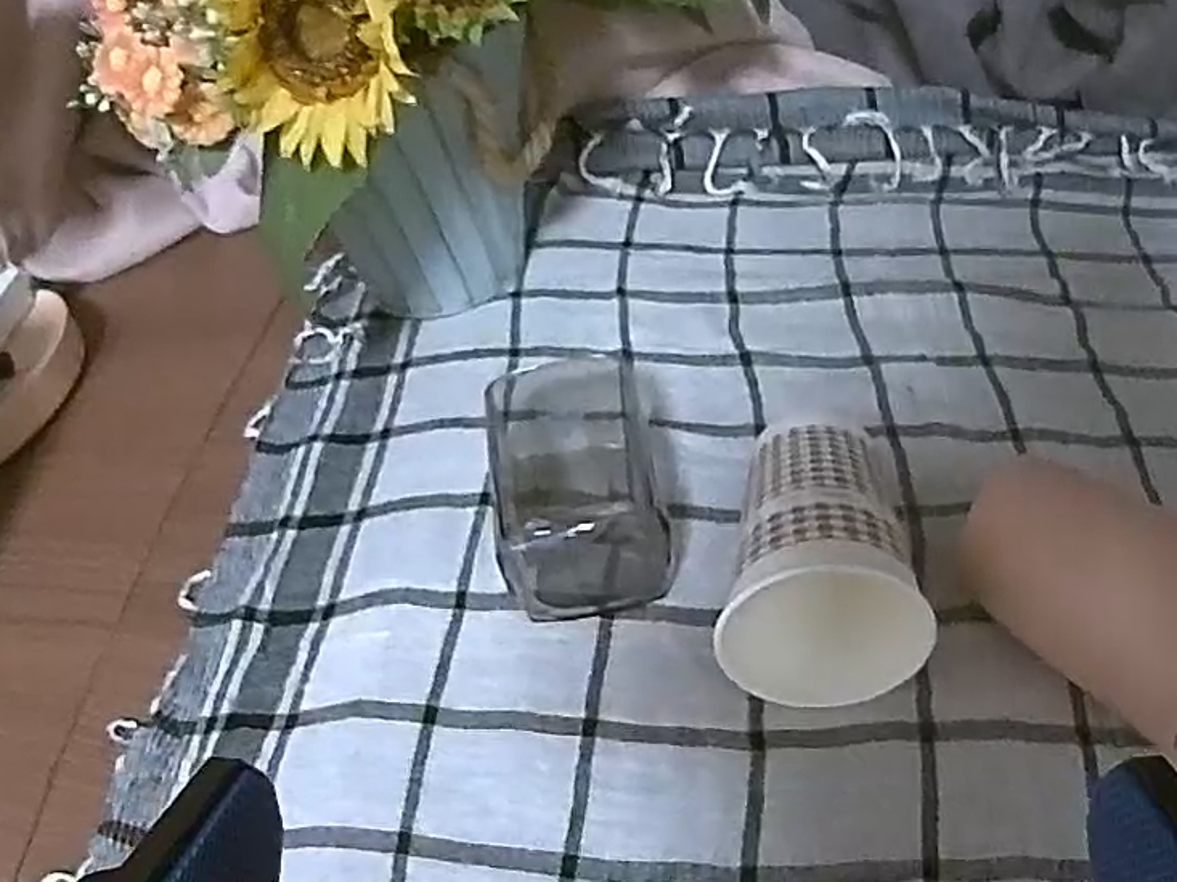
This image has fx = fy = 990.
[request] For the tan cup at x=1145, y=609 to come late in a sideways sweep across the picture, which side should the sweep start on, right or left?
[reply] Left
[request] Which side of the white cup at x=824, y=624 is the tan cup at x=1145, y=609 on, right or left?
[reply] Right
